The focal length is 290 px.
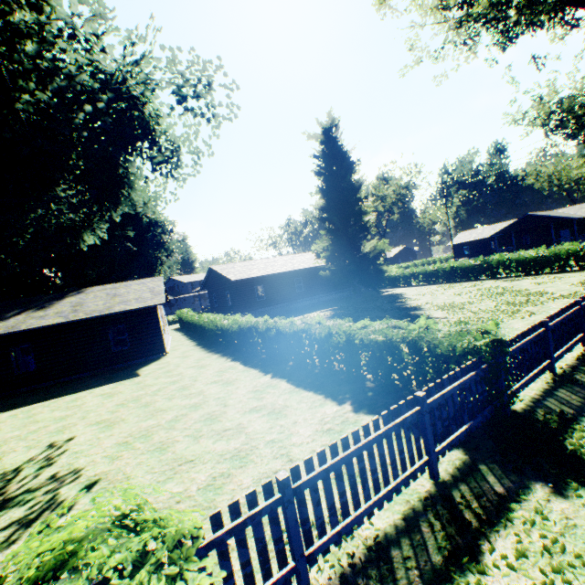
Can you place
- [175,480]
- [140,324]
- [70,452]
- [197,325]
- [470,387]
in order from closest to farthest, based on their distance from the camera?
1. [470,387]
2. [175,480]
3. [70,452]
4. [140,324]
5. [197,325]

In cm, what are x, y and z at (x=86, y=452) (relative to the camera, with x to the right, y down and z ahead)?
(-550, 428, 781)

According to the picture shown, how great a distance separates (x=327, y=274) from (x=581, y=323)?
80.8ft

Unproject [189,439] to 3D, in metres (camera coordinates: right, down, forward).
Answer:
(-2.63, 3.75, 7.47)

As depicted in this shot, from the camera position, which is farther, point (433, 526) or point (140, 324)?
point (140, 324)

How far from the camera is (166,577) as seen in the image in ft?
6.64

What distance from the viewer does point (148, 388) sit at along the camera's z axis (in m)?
12.8

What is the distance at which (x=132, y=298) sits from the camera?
1998 cm

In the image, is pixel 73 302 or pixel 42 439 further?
pixel 73 302

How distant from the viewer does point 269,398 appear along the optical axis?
361 inches

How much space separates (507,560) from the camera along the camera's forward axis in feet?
10.6

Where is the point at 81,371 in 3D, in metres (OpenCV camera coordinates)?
(-13.17, 4.94, 18.28)

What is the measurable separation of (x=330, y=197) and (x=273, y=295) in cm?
1225

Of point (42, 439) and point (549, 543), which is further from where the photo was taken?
point (42, 439)

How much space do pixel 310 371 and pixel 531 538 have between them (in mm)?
7843

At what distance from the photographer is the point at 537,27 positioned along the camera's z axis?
15.6 meters

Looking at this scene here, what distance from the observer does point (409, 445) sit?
4.42m

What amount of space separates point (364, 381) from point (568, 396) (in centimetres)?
464

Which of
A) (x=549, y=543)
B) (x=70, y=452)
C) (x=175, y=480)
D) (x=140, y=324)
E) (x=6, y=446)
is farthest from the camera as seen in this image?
(x=140, y=324)

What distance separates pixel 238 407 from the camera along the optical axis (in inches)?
351

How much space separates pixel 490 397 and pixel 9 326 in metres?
22.8

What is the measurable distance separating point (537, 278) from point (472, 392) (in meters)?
23.6

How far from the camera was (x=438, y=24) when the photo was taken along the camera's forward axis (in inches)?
739
